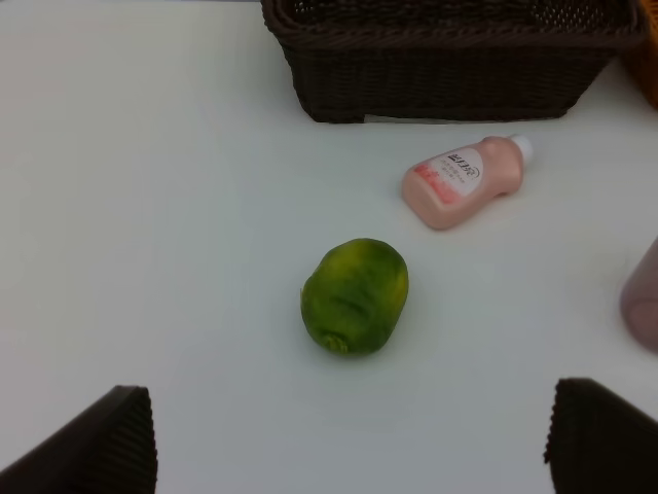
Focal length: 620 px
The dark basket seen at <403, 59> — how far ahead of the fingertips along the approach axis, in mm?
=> 360
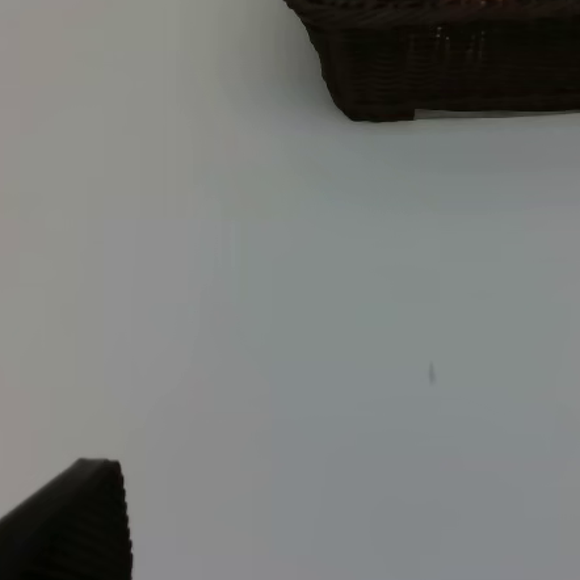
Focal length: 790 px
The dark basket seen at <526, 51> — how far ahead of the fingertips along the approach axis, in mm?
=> 372
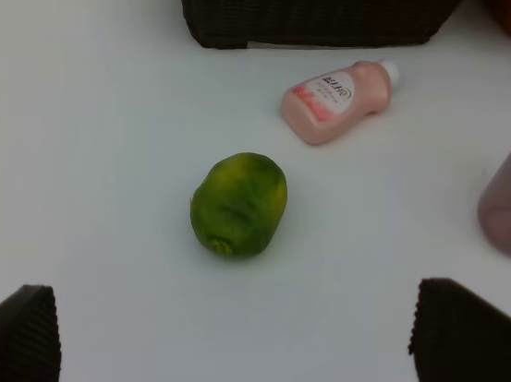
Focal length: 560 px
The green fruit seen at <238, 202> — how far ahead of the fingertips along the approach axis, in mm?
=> 217
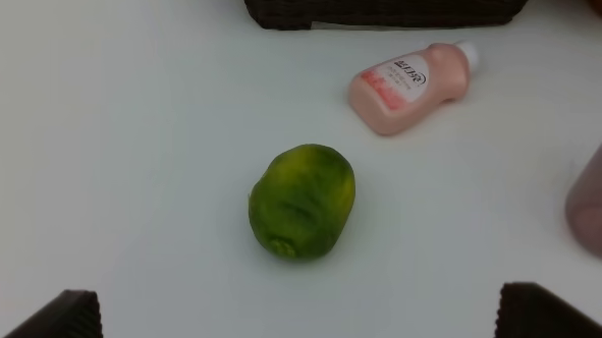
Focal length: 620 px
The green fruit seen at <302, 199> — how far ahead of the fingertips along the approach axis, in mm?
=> 217
